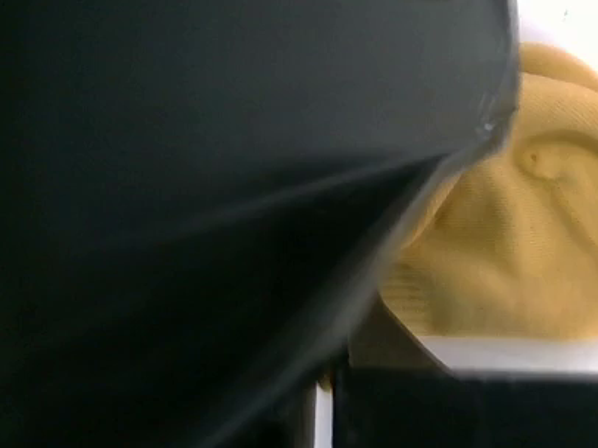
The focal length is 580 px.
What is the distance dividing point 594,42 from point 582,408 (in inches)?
5.62

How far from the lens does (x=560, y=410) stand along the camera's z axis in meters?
0.03

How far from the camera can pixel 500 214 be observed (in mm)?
134

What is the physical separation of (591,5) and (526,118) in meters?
0.04

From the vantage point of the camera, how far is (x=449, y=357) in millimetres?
152

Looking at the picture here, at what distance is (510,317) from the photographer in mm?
136

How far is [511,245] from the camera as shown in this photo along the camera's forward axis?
134 millimetres

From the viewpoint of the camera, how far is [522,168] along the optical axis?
0.444 ft

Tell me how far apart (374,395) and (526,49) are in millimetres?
138

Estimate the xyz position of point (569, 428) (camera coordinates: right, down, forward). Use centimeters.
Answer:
(1.5, 1.1, 3.2)

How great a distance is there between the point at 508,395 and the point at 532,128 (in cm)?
11.3

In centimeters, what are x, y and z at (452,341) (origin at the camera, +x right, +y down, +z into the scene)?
(4.0, 3.1, 15.0)

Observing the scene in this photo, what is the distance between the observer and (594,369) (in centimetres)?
14.5

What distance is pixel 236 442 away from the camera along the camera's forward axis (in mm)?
51

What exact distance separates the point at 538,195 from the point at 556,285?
22 millimetres

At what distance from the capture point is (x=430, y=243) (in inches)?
5.52

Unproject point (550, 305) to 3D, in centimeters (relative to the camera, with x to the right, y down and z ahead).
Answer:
(5.9, 1.9, 13.3)
